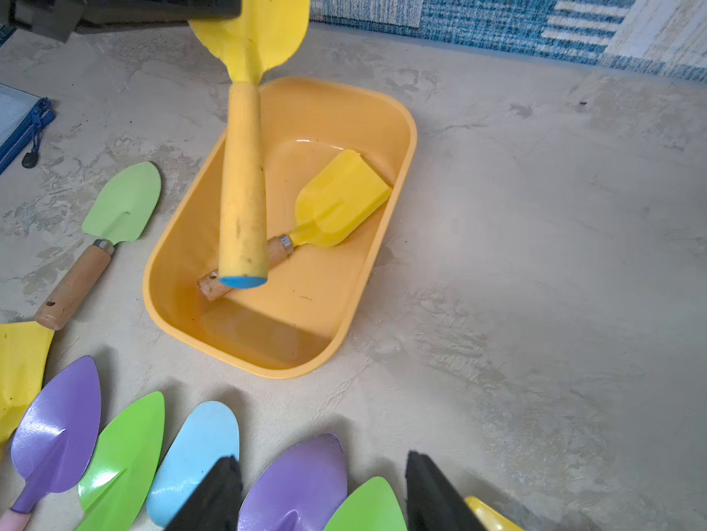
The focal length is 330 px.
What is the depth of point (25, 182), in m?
0.399
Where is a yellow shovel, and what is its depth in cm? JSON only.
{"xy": [253, 41], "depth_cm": 19.4}
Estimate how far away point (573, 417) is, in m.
0.249
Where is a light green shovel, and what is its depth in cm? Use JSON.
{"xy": [123, 208], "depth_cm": 36.6}
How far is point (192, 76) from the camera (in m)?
0.432
